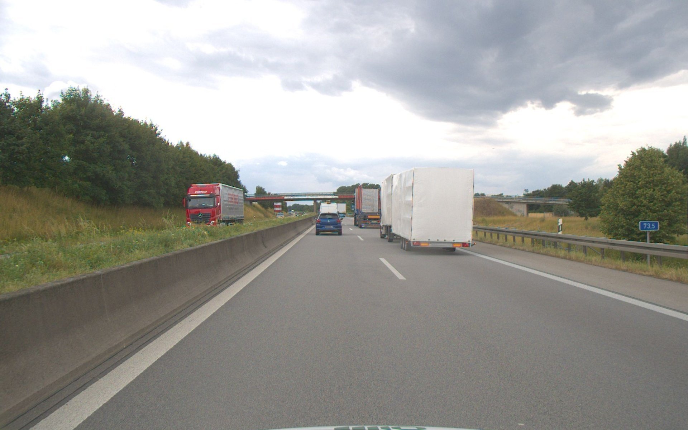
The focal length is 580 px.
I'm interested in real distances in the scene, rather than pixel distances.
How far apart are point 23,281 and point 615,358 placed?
20.1 feet

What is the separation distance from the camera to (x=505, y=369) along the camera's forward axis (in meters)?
5.60

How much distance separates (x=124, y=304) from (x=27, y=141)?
1602 inches

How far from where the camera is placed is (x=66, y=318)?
17.6 feet

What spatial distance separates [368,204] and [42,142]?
32.0 metres

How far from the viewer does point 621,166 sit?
38.4 m

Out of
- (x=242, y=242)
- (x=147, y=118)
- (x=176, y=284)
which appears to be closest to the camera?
(x=176, y=284)

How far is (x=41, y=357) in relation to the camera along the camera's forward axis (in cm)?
483

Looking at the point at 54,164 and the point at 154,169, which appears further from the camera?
the point at 154,169

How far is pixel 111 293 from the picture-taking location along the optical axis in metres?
6.61

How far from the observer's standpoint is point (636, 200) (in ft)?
120

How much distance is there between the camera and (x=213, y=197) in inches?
1951

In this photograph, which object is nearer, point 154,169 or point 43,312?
point 43,312

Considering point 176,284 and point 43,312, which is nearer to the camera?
point 43,312

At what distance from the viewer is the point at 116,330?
6360 millimetres

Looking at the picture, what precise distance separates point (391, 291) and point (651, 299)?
4.59 metres

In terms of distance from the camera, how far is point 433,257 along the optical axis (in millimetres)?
19176

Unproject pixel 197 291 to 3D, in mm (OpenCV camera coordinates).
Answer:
(-2602, 1301, 9919)

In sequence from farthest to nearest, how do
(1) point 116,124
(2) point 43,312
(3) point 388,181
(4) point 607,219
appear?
(1) point 116,124 > (4) point 607,219 > (3) point 388,181 > (2) point 43,312

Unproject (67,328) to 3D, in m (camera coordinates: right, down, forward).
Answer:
(-2.60, 1.03, 5.33)

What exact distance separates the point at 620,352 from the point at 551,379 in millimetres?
1476

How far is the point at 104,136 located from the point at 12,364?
54865mm

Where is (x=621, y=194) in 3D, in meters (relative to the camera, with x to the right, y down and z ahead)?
(17.68, -1.08, 37.55)
